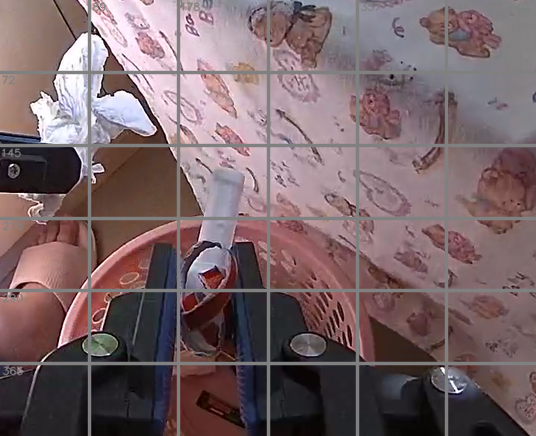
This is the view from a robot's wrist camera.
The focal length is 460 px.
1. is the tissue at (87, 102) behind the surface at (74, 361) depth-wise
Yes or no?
Yes
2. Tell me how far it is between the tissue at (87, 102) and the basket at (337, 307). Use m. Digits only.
0.262
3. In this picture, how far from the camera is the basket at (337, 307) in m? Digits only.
0.369
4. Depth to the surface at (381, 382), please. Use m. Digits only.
0.080
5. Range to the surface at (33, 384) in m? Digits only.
0.067
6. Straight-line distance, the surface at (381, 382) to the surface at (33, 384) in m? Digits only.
0.061
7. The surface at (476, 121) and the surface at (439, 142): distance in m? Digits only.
0.016
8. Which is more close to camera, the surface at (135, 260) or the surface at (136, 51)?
surface at (136, 51)
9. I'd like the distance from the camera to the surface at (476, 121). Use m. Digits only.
0.149
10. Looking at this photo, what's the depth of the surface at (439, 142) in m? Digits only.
0.159
